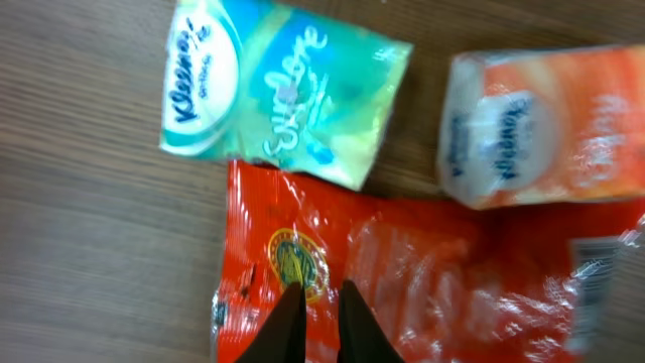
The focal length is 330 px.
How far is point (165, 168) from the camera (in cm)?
14.6
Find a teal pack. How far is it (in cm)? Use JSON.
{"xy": [283, 76], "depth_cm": 10.6}
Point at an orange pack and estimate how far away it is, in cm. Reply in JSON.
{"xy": [542, 129], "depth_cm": 11.2}
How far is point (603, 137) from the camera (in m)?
0.113
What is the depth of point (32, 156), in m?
0.144
